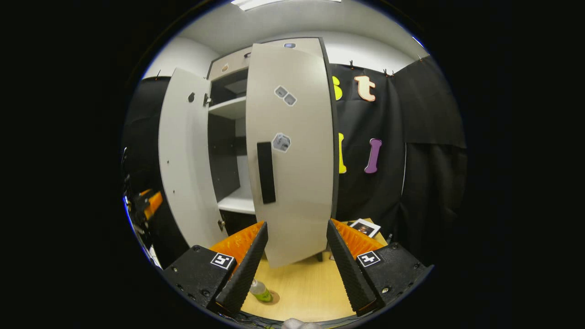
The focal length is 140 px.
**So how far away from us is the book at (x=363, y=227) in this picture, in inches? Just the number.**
23.0

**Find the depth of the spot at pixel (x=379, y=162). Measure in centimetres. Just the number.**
92.3

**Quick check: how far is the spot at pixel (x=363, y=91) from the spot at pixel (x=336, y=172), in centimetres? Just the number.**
91.7

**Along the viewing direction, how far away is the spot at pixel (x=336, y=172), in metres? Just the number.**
0.419

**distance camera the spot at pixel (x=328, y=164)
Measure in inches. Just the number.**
15.5

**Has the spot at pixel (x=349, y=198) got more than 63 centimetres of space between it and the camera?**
Yes.

